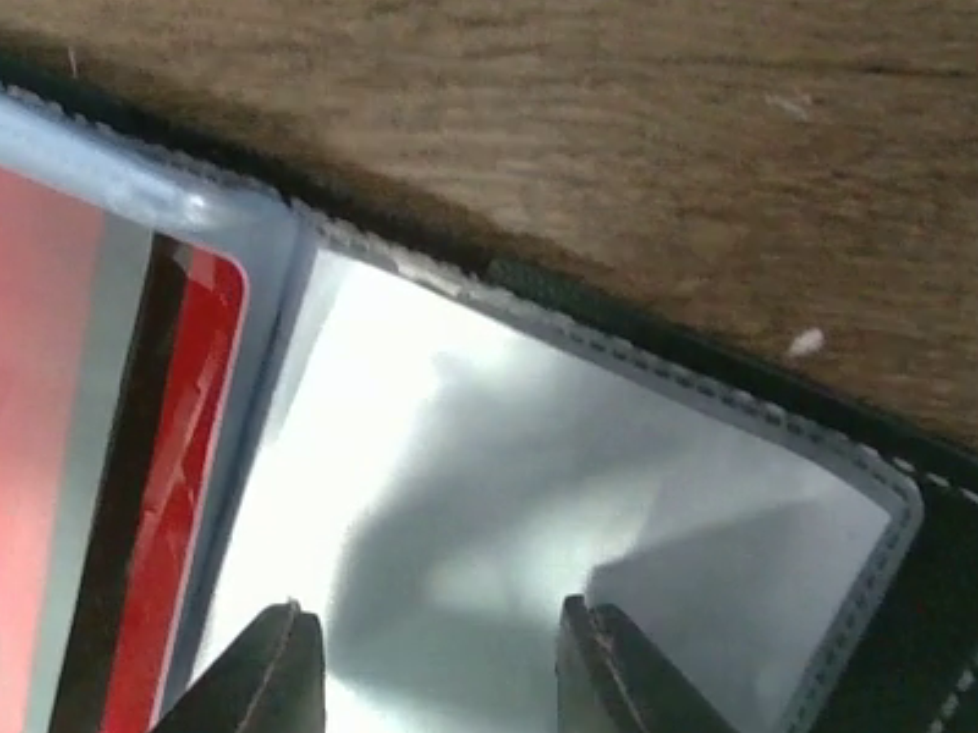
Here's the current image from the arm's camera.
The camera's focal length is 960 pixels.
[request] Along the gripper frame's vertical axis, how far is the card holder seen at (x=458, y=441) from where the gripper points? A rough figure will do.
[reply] up by 2 cm
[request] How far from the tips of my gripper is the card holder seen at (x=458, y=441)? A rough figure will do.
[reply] 2 cm
